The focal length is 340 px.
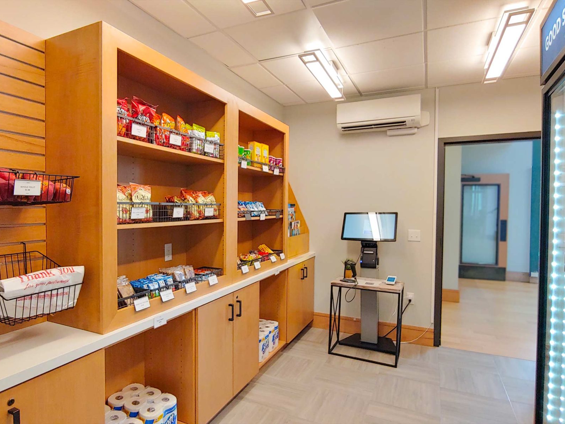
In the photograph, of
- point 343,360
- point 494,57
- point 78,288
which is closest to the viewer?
point 78,288

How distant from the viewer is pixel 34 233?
1622 millimetres

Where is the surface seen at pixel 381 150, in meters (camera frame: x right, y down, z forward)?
(1.15, -0.72, 3.94)

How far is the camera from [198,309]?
207 cm

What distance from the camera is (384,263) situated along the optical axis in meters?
3.93

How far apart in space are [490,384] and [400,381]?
77 cm

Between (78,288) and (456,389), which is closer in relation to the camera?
(78,288)

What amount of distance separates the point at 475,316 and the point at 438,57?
363cm

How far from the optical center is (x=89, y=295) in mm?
1542

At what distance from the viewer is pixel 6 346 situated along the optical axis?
136cm

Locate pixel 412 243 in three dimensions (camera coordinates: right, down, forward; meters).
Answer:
(1.47, 0.36, 3.82)

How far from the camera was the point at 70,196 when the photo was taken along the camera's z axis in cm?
148

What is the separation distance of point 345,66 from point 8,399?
324 centimetres

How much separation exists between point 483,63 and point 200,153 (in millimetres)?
2663

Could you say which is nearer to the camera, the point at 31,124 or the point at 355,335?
the point at 31,124

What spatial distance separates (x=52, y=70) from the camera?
1643 mm

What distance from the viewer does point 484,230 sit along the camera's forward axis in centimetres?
741

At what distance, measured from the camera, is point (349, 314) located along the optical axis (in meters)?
4.11

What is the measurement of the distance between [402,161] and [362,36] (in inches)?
65.1

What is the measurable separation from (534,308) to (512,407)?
11.0ft

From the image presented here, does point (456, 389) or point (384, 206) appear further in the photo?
point (384, 206)

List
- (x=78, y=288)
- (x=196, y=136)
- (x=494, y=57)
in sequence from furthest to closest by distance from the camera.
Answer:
(x=494, y=57), (x=196, y=136), (x=78, y=288)

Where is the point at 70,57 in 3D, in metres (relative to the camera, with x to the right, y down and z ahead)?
(-1.01, -0.74, 1.59)
